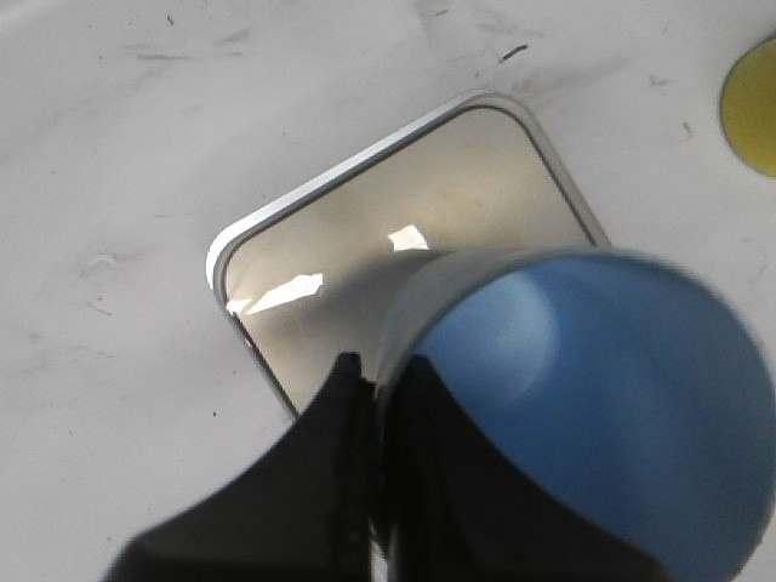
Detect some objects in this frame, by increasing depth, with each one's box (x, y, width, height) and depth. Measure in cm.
1. beige rectangular tray: [207, 93, 402, 319], 22.0 cm
2. yellow round object: [720, 39, 56, 138], 25.6 cm

